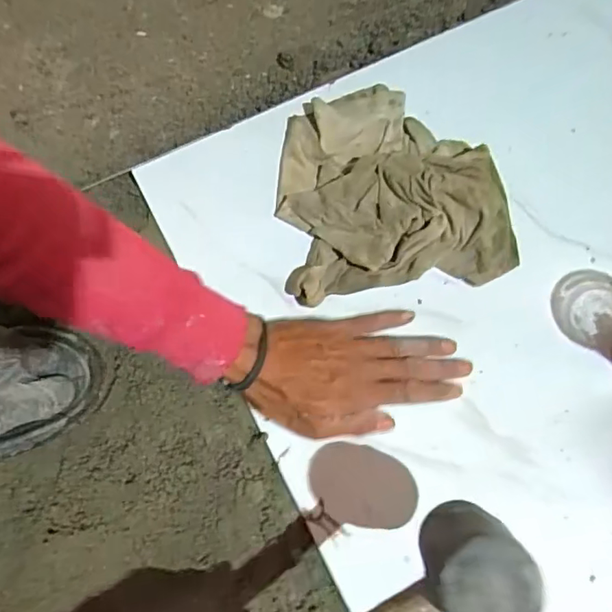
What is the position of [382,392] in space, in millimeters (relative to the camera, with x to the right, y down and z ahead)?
(63, 71, 438)

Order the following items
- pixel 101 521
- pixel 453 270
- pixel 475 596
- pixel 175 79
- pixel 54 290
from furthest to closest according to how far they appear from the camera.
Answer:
1. pixel 175 79
2. pixel 453 270
3. pixel 101 521
4. pixel 54 290
5. pixel 475 596

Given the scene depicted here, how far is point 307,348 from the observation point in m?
0.427

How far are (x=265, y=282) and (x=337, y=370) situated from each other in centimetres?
12.1

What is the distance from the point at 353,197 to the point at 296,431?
0.701 ft

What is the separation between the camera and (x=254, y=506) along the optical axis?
437 millimetres

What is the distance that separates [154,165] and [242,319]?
0.746 feet

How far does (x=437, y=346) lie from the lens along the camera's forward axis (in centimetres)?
46.3

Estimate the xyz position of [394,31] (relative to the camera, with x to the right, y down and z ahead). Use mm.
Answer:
(102, -314, 612)

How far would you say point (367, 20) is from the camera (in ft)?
2.037

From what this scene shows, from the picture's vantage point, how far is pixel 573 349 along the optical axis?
47.2cm

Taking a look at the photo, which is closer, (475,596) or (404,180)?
(475,596)

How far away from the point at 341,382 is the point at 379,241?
0.131 meters

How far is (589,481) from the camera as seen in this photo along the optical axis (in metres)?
0.435

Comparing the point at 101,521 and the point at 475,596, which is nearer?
the point at 475,596

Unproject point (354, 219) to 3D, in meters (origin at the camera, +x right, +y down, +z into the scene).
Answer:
(0.044, -0.079, 0.485)

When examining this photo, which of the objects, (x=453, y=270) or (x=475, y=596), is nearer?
(x=475, y=596)

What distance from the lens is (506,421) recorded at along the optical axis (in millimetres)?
452

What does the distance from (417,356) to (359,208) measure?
0.143 meters

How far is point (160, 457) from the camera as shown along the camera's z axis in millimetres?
455

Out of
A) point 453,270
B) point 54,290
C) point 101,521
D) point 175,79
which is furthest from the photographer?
point 175,79

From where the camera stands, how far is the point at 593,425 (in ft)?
1.478

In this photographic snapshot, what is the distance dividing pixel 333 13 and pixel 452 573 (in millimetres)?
602
